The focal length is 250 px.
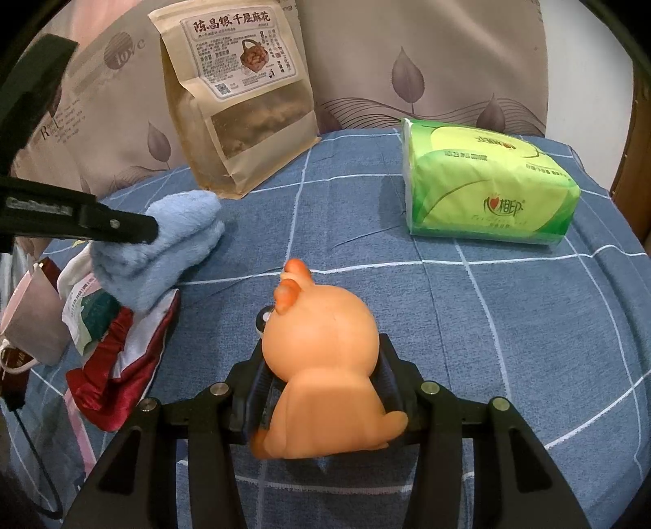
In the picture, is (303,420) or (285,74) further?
(285,74)

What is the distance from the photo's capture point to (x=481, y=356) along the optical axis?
108 mm

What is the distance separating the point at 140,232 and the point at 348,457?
16.8 centimetres

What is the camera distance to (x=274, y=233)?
7.65 inches

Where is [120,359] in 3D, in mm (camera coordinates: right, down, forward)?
(-127, 52, 110)

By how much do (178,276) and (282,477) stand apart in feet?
0.493

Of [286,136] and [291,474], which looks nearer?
[291,474]

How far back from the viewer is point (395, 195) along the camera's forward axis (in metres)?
0.205

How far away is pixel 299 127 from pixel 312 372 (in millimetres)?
298

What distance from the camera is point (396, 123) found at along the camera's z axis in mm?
333

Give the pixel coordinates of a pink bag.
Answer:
[33,318]

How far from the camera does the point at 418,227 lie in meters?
0.159

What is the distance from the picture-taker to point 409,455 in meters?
0.086

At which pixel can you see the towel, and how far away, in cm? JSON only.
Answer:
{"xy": [171, 240], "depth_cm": 14.9}

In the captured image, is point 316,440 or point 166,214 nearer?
point 316,440

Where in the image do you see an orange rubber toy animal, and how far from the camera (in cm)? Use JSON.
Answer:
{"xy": [326, 366], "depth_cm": 8.1}

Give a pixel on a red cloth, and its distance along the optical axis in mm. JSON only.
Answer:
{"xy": [118, 358], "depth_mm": 110}

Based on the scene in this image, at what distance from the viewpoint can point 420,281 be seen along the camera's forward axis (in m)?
0.145

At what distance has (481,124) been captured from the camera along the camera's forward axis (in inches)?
11.88

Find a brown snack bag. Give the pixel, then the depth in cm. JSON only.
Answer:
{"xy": [240, 106], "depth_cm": 19.8}

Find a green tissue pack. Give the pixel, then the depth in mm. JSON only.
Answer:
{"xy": [484, 187], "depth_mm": 126}

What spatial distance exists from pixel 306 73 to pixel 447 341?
13.54 inches

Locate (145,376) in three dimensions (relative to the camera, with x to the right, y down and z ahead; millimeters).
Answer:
(-111, 63, 117)
